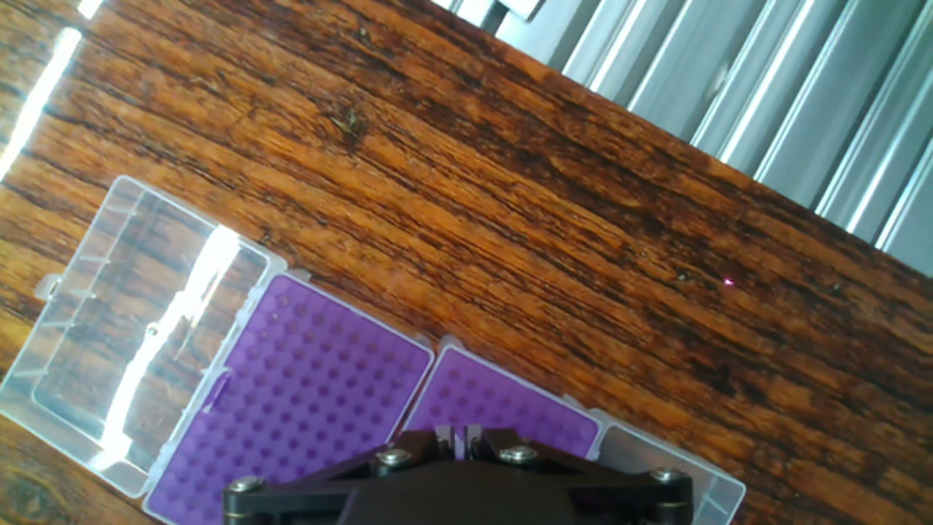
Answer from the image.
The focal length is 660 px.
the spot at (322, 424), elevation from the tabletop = 1.7 inches
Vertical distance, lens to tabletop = 13.4 inches
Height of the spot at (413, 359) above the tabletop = 1.7 inches
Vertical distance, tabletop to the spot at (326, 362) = 1.7 inches
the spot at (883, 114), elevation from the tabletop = 0.0 inches
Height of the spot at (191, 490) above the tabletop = 1.8 inches
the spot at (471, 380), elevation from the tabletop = 1.7 inches
